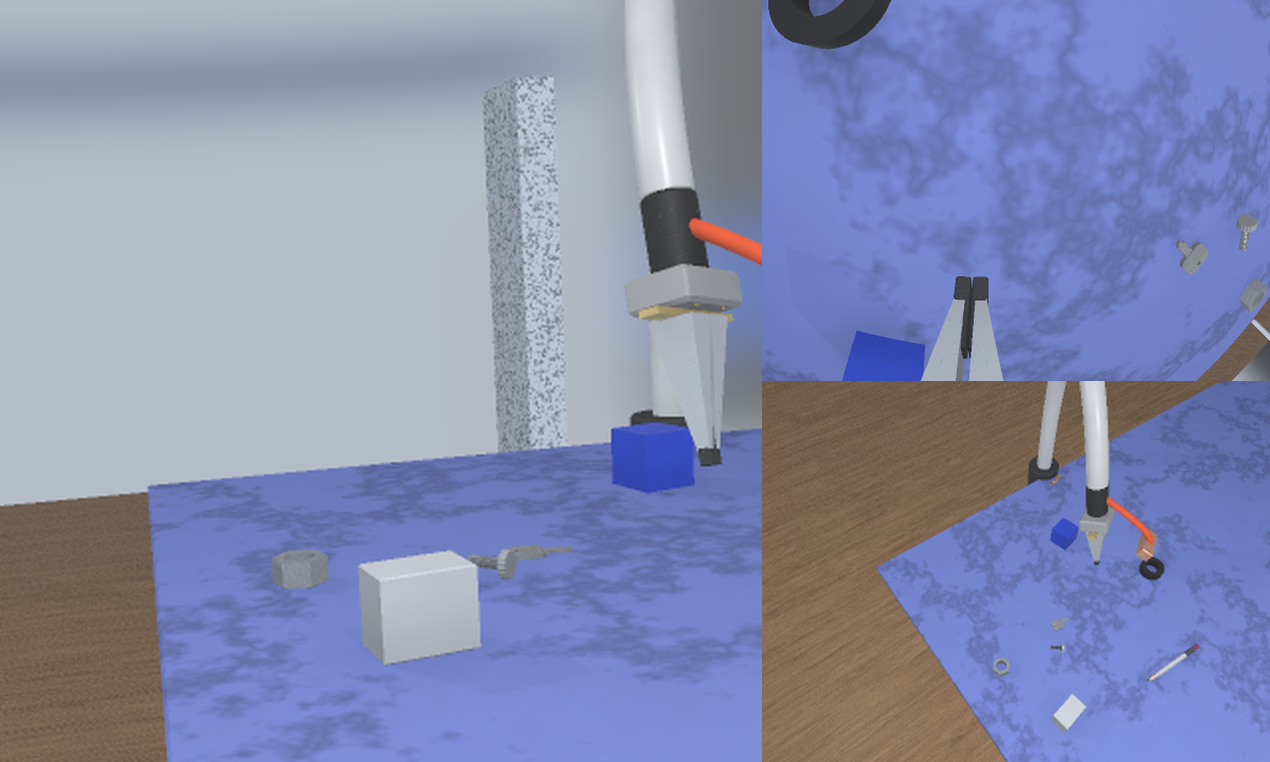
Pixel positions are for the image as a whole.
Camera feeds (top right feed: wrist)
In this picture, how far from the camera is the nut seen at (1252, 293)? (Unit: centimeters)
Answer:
Somewhere near 23 centimeters.
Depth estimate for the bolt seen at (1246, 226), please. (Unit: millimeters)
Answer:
I'd estimate 182 millimeters.
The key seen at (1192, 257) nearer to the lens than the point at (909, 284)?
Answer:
No
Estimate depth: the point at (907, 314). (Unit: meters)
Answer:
About 0.16 meters.
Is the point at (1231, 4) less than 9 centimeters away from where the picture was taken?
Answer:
No
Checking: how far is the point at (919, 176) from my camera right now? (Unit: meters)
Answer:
Approximately 0.13 meters.
